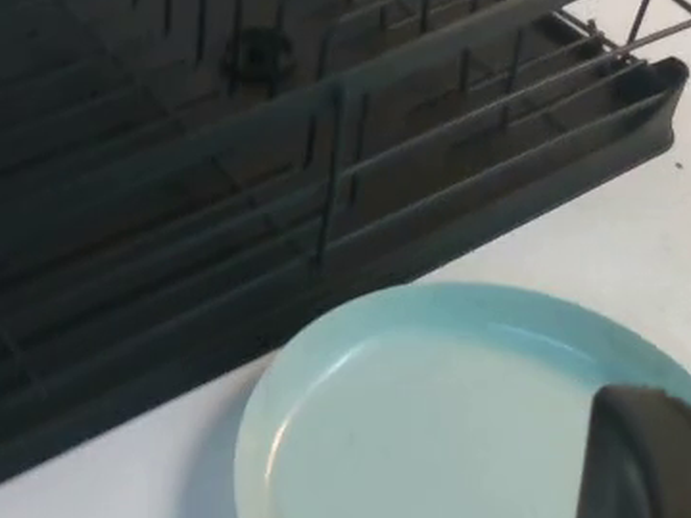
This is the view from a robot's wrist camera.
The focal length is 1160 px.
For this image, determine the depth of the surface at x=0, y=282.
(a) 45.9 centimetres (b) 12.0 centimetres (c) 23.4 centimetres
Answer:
a
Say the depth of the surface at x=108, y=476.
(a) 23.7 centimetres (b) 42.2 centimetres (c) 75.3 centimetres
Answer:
b
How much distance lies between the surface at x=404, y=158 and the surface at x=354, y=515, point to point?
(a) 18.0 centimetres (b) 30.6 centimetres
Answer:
a
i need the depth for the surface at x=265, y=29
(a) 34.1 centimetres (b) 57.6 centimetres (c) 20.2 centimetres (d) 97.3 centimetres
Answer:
b
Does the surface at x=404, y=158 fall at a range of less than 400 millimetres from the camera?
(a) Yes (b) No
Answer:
b
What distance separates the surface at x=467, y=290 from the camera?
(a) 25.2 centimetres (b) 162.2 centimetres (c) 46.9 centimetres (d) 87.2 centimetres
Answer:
c
